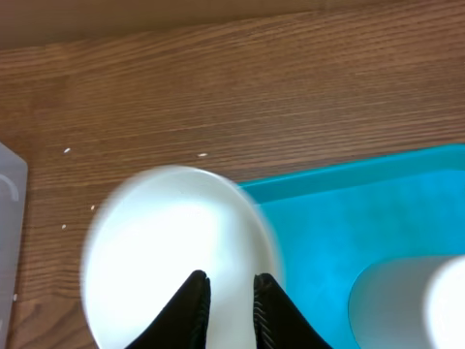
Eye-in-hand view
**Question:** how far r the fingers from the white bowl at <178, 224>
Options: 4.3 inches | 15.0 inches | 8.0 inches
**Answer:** 4.3 inches

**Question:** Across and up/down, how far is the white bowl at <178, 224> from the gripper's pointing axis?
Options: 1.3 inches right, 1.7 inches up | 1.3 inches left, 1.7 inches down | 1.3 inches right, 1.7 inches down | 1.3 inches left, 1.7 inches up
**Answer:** 1.3 inches left, 1.7 inches down

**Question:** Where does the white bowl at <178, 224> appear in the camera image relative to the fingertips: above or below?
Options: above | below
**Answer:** above

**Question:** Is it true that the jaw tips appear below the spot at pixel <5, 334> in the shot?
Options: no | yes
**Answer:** no

